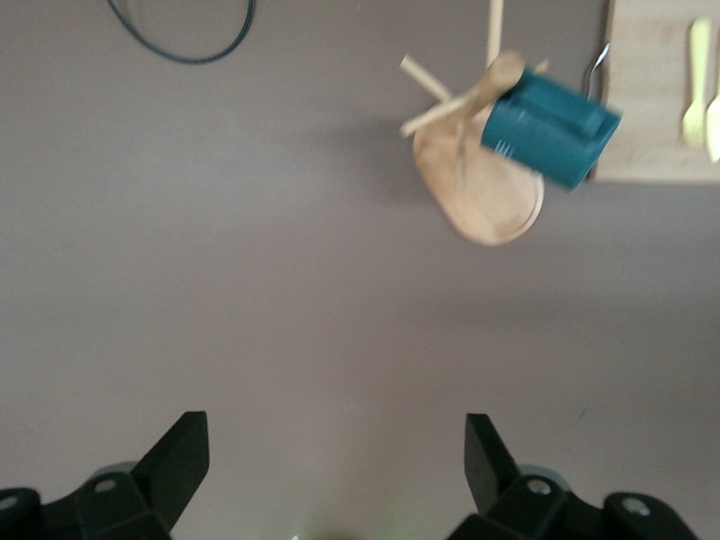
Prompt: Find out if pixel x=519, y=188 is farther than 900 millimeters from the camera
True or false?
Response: false

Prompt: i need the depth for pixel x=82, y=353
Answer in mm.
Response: 685

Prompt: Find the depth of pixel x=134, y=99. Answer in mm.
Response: 619

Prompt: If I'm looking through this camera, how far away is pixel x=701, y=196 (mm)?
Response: 620

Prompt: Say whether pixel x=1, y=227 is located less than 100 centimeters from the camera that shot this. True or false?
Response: true

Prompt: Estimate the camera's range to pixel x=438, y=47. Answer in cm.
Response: 59.7

